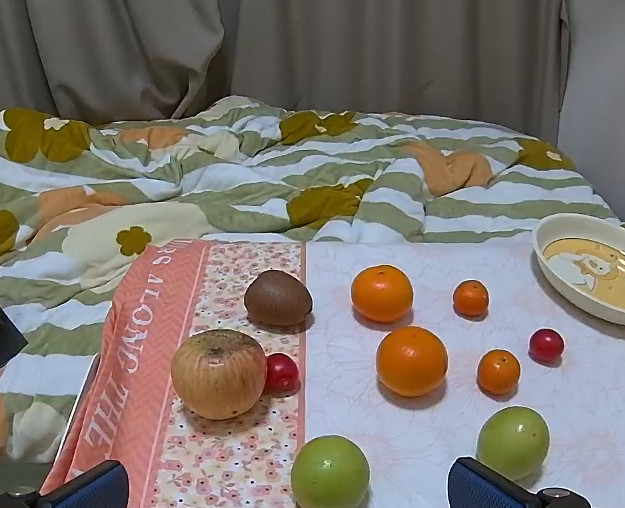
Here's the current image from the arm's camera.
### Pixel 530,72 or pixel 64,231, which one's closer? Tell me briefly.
Pixel 64,231 is closer.

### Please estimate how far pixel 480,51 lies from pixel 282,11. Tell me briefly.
~66 centimetres

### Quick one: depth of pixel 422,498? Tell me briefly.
Around 31 centimetres.

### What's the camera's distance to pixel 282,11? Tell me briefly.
Roughly 143 centimetres from the viewpoint.

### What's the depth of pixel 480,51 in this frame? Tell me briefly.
Maybe 153 centimetres.

